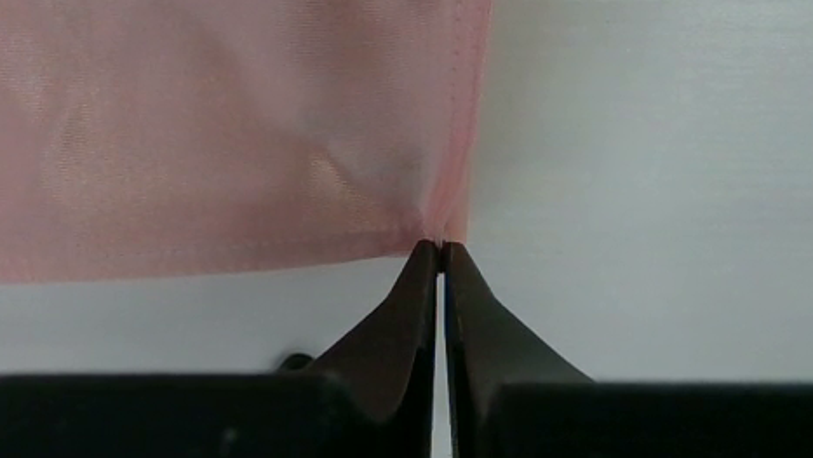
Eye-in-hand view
The distance from the gripper fingertips to the cloth near x=174, y=18 is what? Report lengths in mm. Return JSON. -> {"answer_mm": 72}
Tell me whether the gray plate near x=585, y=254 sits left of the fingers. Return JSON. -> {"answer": null}
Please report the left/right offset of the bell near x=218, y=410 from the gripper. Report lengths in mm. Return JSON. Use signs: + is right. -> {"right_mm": null}
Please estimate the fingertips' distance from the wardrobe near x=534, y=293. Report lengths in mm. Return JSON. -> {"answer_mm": null}
